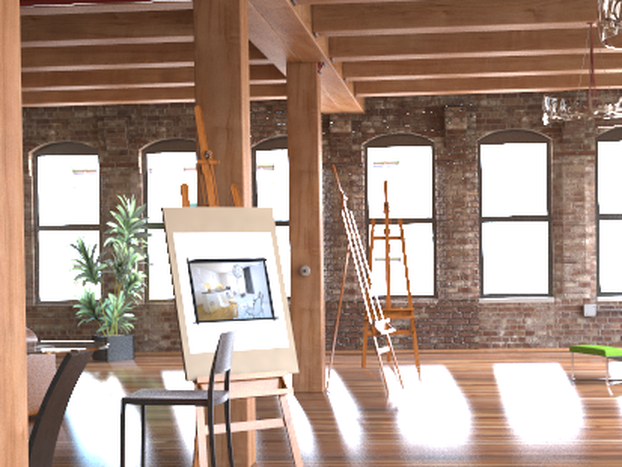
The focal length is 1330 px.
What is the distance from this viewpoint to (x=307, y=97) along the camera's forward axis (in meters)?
12.5

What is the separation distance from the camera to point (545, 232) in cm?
1716

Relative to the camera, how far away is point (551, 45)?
1223cm

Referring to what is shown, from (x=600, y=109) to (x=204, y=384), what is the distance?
4768mm

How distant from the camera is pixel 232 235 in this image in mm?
7354

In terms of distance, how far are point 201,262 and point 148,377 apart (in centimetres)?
736

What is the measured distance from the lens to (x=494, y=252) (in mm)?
17226

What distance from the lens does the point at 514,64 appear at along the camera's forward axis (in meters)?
13.7

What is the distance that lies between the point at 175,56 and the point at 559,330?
6.86m

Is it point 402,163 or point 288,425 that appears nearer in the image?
point 288,425

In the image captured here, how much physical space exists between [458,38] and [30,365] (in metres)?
4.89

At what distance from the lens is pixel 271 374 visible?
23.6ft

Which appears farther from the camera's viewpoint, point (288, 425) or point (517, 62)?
point (517, 62)

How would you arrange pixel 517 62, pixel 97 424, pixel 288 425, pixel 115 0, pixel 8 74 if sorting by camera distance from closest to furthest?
1. pixel 8 74
2. pixel 288 425
3. pixel 115 0
4. pixel 97 424
5. pixel 517 62

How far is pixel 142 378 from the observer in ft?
46.5

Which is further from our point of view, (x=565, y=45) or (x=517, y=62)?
(x=517, y=62)

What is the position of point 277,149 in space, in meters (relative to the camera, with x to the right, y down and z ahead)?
(-0.43, -1.10, 17.57)

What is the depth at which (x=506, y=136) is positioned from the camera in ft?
56.5

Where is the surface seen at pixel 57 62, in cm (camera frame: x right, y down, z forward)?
(-241, -162, 1274)

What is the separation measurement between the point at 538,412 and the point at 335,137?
23.6 feet

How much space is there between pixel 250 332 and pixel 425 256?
1025cm

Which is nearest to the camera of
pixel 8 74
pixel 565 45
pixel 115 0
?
pixel 8 74

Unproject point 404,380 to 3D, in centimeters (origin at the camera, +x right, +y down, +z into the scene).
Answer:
(95, 149, 1347)
